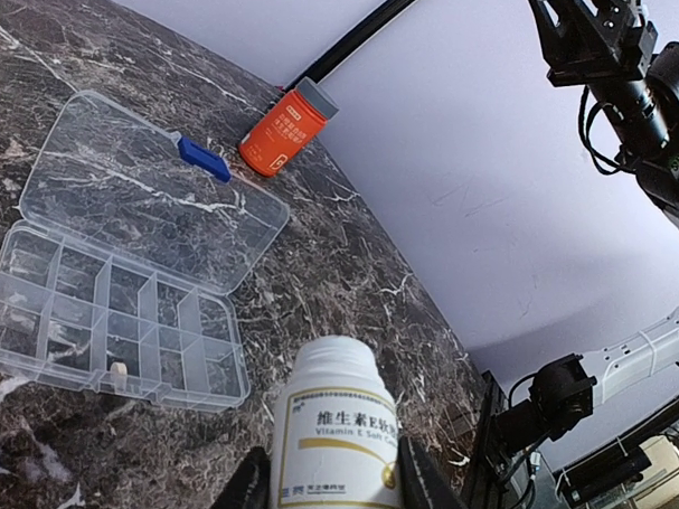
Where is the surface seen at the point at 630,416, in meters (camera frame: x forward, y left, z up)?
(0.547, -0.564, -0.309)

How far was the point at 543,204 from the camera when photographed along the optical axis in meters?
0.632

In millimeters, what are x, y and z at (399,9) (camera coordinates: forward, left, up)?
(724, -137, 540)

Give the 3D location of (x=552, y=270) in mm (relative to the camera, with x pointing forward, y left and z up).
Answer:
(627, -387, -28)

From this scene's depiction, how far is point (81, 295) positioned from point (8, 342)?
4.6 cm

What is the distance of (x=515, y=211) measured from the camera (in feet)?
2.147

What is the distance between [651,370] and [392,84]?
2.282 ft

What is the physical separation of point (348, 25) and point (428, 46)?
0.595 feet

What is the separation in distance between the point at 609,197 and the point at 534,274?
20.6 cm

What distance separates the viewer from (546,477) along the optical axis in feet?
1.821

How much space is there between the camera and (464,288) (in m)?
0.697

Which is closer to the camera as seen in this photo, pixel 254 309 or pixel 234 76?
pixel 254 309

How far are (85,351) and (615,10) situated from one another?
1.342 ft

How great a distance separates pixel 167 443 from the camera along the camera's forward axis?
14.2 centimetres

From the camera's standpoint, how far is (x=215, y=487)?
0.145 m

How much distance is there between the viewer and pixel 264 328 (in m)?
0.251

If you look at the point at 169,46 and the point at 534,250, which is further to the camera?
the point at 534,250

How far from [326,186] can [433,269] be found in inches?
11.08

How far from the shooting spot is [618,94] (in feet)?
0.813

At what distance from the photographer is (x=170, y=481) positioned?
0.131 metres

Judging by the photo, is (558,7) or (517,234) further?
(517,234)

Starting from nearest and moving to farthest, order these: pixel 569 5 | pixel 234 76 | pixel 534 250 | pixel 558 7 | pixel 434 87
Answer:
pixel 569 5 < pixel 558 7 < pixel 234 76 < pixel 534 250 < pixel 434 87

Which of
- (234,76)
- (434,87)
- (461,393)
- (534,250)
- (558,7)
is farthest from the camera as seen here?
(434,87)
